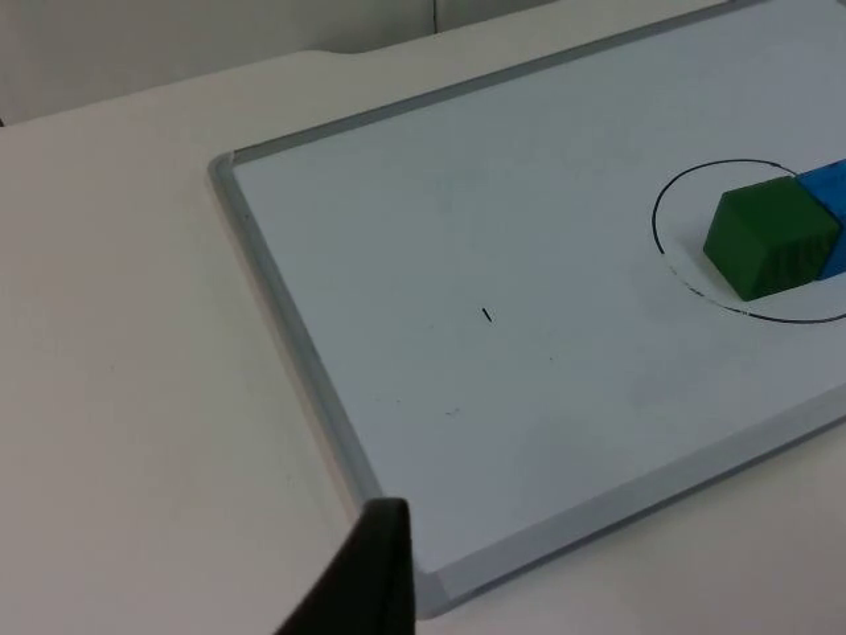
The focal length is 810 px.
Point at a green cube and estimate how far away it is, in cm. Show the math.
Pixel: (771, 241)
Endpoints: (756, 183), (787, 289)
Size in pixels = √((787 - 756)² + (289 - 183)²) = 110 px
True size ≈ 6.8 cm
Distance = focal length × true size / size in pixels = 810 × 6.8 / 110 = 50.1 cm
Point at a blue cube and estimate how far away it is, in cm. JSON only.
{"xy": [821, 184], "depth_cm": 49.7}
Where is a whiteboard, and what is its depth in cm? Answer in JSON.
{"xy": [518, 371], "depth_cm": 48.0}
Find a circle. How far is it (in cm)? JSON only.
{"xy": [692, 195], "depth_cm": 57.4}
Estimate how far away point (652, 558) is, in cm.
40.5
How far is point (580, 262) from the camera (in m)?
0.54
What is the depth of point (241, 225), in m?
0.58
